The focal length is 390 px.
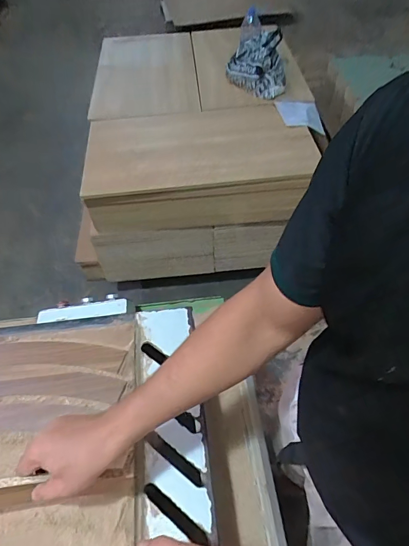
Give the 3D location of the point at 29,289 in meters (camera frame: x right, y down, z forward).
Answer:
(-0.956, 0.088, 2.133)

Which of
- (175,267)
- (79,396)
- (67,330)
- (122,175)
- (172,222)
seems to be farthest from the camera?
(175,267)

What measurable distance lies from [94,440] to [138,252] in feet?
4.058

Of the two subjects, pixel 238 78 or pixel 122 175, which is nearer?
pixel 122 175

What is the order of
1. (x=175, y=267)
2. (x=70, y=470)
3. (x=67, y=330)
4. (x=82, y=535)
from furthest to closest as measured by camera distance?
(x=175, y=267), (x=67, y=330), (x=82, y=535), (x=70, y=470)

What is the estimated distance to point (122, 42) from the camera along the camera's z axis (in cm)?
190.4

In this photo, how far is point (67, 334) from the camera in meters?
0.758

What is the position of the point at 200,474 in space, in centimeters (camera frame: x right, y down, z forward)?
(-0.6, 31.4, 60.9)

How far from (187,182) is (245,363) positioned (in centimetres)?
102.2

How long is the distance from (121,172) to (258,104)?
0.689 m

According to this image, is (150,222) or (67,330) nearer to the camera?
(67,330)

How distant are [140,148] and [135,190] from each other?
9.53 inches

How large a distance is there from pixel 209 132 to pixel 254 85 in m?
0.328

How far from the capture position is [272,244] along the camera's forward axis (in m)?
1.687

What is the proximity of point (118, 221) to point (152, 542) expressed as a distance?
1213mm

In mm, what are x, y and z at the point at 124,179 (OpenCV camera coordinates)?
(-284, -333, 1391)

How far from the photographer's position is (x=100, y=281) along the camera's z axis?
6.595 ft

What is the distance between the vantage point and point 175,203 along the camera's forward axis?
145.6 centimetres

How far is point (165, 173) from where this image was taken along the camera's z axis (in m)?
1.437

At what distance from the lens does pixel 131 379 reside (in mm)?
689

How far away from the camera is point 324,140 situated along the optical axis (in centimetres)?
157.3

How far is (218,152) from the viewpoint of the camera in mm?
1481

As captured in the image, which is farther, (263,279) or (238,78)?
(238,78)
